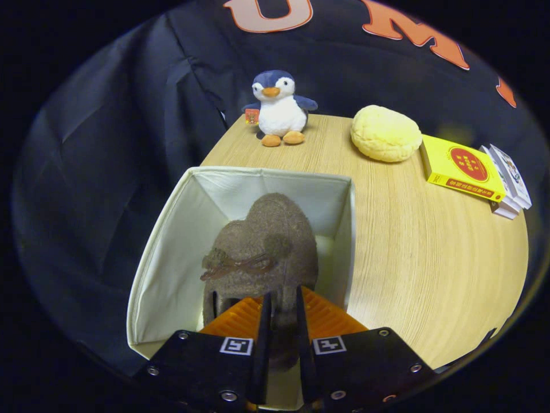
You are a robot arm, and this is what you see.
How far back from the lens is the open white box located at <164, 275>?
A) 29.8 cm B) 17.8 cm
B) 17.8 cm
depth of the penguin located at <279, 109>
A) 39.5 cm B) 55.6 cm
A) 39.5 cm
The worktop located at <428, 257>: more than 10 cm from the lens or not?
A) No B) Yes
B) Yes
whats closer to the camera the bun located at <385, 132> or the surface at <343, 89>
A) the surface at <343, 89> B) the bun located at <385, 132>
B) the bun located at <385, 132>
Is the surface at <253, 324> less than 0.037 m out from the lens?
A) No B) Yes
A) No
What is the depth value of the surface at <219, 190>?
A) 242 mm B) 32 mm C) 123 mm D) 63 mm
A) 242 mm
